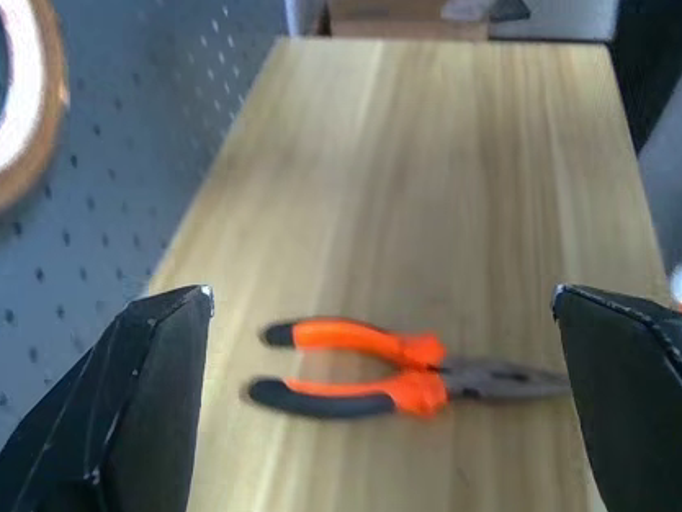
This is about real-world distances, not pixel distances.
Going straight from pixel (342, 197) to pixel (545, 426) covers 7.7in.
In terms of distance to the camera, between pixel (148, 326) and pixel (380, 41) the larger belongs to pixel (380, 41).
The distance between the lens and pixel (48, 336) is 10.9in.
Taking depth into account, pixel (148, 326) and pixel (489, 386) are 10.1in apart.
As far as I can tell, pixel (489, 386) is 12.3in from the camera.
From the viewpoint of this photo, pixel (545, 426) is 12.2in away.
